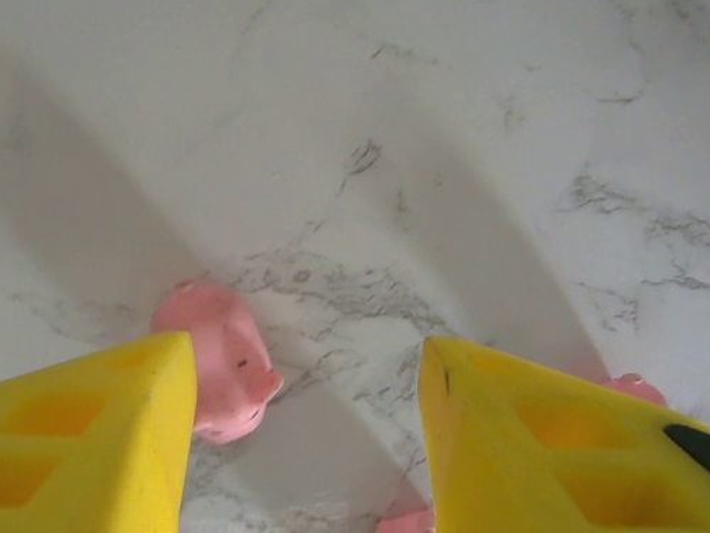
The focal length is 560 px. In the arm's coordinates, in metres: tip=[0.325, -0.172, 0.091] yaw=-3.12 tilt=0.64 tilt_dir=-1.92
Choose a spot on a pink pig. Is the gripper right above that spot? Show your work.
Pink pig: at (239, 381)
Spot straight below the gripper: (249, 307)
Error right in the image ~ -0.004 m
Error up in the image ~ -0.019 m
Image right, in the arm's axes = (cos(yaw), sin(yaw)) = (cos(-3.12), sin(-3.12)) = (-1.000, -0.022)
Image up, in the arm's axes = (-sin(yaw), cos(yaw)) = (0.022, -1.000)
Move = error right * image right + error up * image up = -0.004 * (-1.000, -0.022) + (-0.019) * (0.022, -1.000) = (0.004, 0.019) m
New position = tip + move = (0.325, -0.172) + (0.004, 0.019) = (0.329, -0.153) m
Length of the move = sqrt(0.004**2 + 0.019**2) = 0.019 m
Lined up (within 0.02 m)? 0.019 < 0.02, so yes
